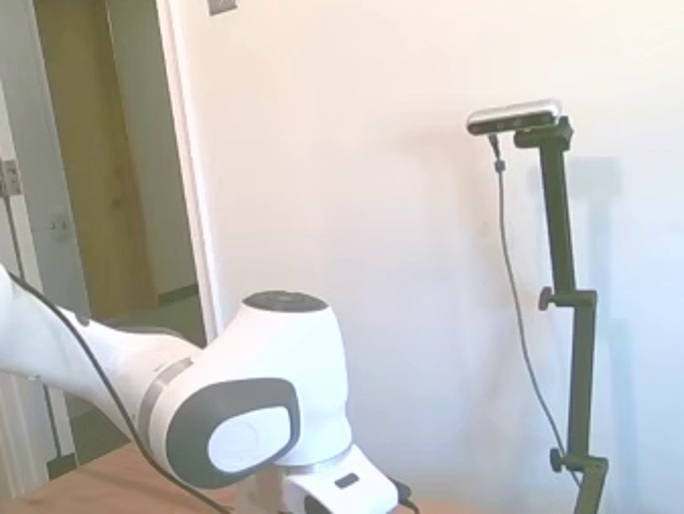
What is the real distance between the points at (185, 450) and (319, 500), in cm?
12.5
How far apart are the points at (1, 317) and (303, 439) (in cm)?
25.9
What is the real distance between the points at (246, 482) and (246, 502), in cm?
2.6
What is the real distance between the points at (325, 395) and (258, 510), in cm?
17.9
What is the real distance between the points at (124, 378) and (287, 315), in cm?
14.5
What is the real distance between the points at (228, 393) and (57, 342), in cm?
14.4
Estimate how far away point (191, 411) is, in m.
0.569
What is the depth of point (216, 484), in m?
0.591
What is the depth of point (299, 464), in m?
0.642
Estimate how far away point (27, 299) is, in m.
0.583
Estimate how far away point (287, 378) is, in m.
0.606
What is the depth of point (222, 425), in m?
0.571
